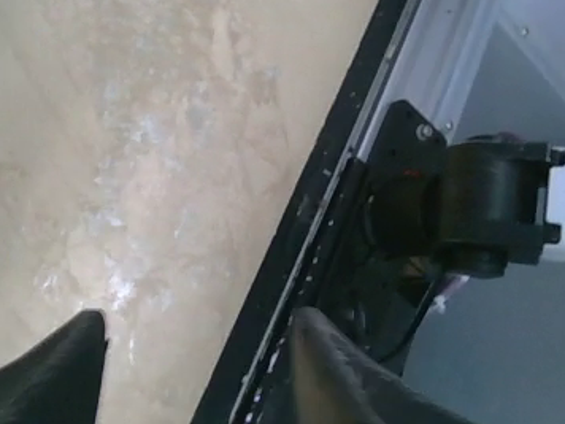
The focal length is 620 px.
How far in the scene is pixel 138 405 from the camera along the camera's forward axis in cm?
38.3

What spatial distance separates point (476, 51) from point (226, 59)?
0.936 ft

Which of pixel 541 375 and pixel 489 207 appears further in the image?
pixel 541 375

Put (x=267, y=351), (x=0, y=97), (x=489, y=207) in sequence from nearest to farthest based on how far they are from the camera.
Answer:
(x=0, y=97)
(x=489, y=207)
(x=267, y=351)

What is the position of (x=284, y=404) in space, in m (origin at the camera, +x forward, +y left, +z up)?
(0.447, -0.001, -0.139)

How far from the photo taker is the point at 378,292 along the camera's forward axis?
0.501m

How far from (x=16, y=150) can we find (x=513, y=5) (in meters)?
0.521

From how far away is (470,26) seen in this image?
0.604 metres

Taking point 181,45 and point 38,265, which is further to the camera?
point 181,45

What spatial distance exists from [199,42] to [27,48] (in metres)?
0.119

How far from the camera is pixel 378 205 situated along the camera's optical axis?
0.483 meters

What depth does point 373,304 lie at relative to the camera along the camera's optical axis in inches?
19.60

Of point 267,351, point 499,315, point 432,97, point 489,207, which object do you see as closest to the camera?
point 489,207

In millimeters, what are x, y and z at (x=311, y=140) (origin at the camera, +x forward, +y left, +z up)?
(483, -22, 55)

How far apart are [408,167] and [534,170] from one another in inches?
5.99

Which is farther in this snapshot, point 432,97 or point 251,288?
point 432,97

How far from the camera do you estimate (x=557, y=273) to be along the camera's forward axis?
0.667 meters

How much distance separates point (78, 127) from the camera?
1.206ft

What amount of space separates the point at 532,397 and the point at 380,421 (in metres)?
0.616

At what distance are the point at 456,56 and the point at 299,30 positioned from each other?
0.183 meters

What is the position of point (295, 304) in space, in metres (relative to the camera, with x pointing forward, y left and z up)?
(0.463, -0.009, -0.069)

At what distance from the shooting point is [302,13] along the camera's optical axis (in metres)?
0.484

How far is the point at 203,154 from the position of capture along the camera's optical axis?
42.2 cm
